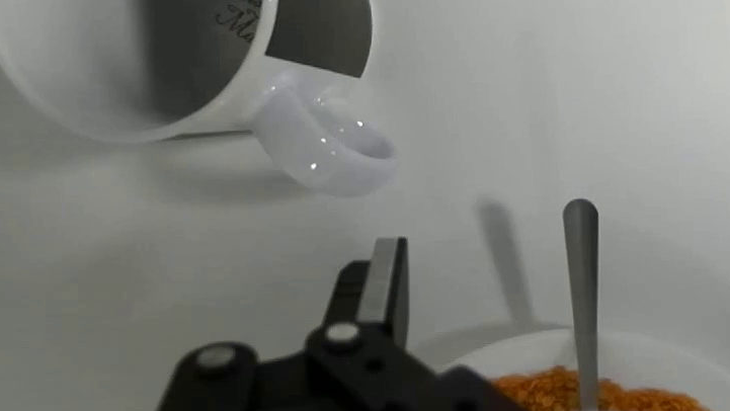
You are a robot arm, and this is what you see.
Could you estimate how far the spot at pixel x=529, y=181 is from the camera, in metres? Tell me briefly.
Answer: The spot at pixel x=529, y=181 lies at roughly 0.280 m from the camera.
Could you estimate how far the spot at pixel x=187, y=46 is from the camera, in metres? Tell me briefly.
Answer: The spot at pixel x=187, y=46 lies at roughly 0.297 m from the camera.
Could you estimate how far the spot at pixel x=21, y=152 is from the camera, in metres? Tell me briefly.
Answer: The spot at pixel x=21, y=152 lies at roughly 0.343 m from the camera.
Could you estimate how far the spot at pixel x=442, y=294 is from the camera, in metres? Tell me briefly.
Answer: The spot at pixel x=442, y=294 lies at roughly 0.294 m from the camera.
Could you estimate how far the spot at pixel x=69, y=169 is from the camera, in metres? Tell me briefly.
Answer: The spot at pixel x=69, y=169 lies at roughly 0.337 m from the camera.
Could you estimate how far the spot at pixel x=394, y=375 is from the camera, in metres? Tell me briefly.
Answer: The spot at pixel x=394, y=375 lies at roughly 0.104 m from the camera.
